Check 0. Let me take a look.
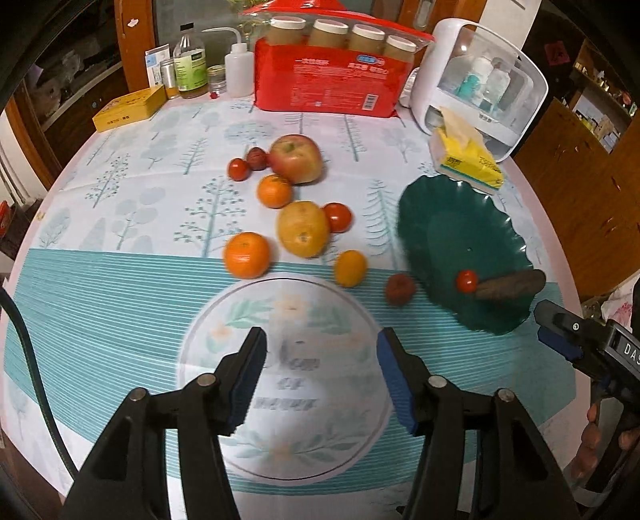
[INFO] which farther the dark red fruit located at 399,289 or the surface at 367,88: The surface at 367,88
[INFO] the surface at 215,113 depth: 378 mm
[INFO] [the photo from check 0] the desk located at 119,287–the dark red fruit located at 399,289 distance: 303 mm
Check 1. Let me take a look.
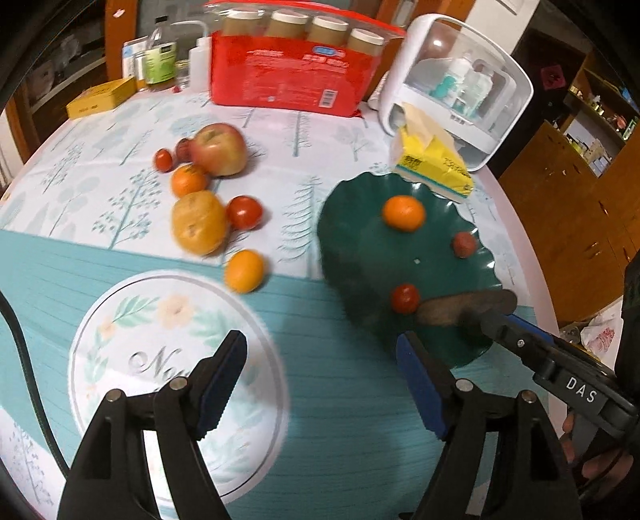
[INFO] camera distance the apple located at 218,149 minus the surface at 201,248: 29 mm
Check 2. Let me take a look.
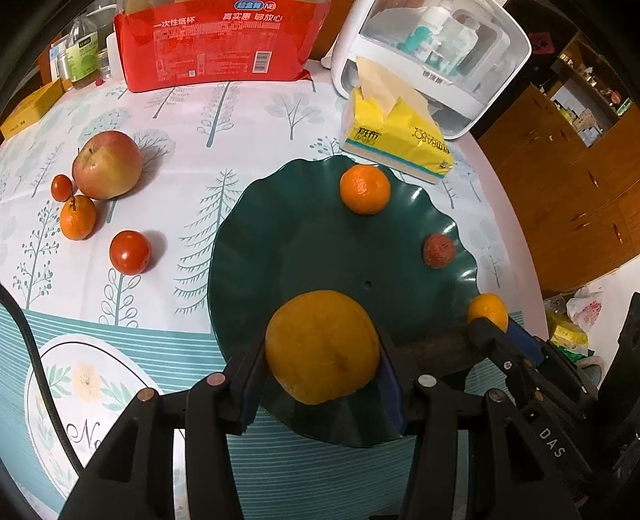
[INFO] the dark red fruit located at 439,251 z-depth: 205 mm
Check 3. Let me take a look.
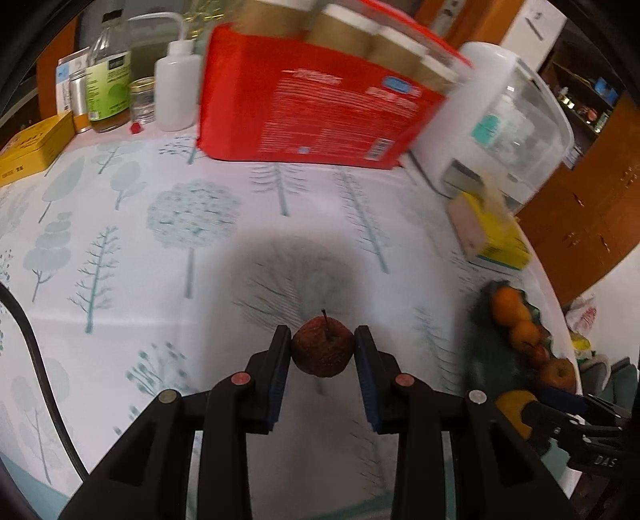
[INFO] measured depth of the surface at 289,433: 127 mm
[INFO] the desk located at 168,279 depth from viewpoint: 154 mm
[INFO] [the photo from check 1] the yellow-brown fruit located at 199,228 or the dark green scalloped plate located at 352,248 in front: The yellow-brown fruit
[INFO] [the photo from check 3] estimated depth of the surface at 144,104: 221 mm
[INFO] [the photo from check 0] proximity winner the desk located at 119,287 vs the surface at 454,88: The desk located at 119,287
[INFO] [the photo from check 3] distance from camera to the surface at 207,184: 214 mm
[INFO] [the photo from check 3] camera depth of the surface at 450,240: 296 mm
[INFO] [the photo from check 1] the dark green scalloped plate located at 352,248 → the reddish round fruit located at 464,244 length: 150 mm
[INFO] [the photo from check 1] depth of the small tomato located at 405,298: 206 mm
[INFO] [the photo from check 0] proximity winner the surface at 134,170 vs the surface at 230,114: The surface at 134,170
